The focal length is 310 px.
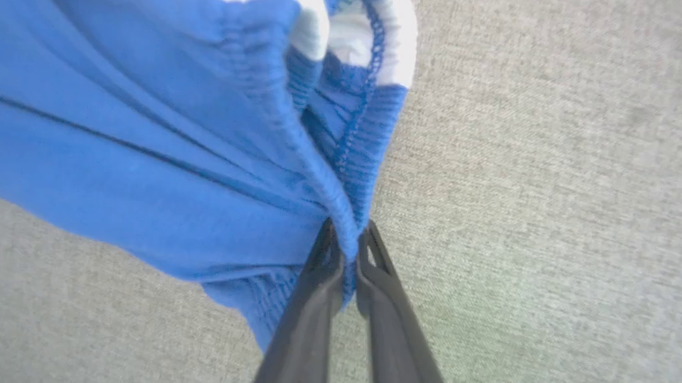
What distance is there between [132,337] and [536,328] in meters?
0.153

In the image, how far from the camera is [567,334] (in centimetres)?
10.4

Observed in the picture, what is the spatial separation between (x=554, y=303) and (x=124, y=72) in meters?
0.165

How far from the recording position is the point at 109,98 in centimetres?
10.4

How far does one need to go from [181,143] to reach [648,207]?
0.158 metres

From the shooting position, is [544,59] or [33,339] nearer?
[544,59]

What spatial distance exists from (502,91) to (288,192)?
0.263 ft

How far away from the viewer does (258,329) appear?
0.350 ft

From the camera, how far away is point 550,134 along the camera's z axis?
106 millimetres

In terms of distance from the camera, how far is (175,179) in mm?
105

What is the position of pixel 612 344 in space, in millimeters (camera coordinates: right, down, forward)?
(92, 52, 103)

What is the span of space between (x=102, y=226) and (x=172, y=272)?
2.9cm

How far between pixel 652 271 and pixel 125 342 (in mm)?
196

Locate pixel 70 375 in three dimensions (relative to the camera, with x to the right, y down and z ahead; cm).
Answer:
(-11.7, 8.0, 12.7)

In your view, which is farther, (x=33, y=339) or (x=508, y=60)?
(x=33, y=339)

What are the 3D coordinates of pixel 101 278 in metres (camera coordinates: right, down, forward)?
(-0.097, 0.035, 0.123)

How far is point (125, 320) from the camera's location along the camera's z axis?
123mm

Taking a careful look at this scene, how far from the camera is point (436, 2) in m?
0.111

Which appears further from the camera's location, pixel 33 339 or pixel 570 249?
pixel 33 339

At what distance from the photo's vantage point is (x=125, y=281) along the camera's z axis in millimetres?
122

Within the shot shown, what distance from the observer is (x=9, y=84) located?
0.106m
